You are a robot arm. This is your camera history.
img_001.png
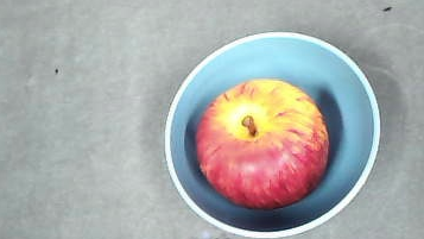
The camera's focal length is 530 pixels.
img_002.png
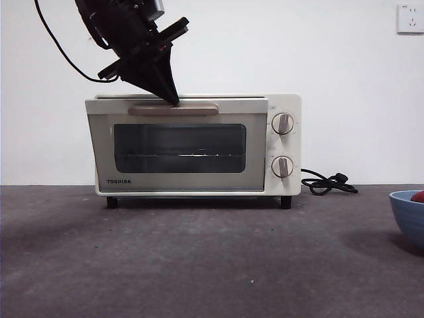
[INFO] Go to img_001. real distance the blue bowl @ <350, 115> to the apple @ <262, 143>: 6 centimetres
